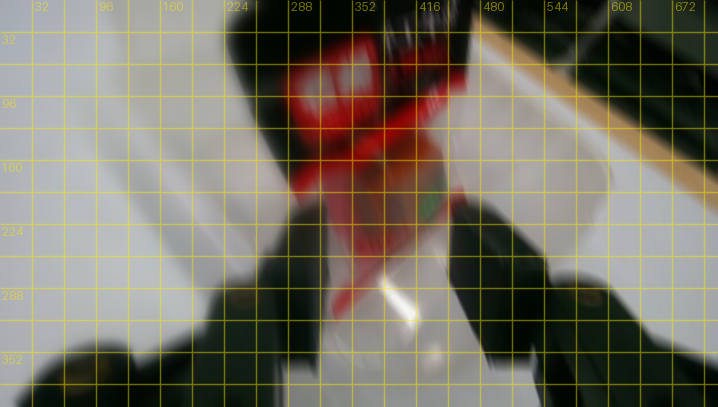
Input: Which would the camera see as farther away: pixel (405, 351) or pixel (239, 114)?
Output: pixel (239, 114)
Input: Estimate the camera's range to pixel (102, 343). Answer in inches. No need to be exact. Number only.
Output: 7
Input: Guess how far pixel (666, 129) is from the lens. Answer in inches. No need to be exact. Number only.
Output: 57
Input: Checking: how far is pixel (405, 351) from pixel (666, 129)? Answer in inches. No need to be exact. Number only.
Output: 69
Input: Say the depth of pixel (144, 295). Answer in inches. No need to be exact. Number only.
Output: 8
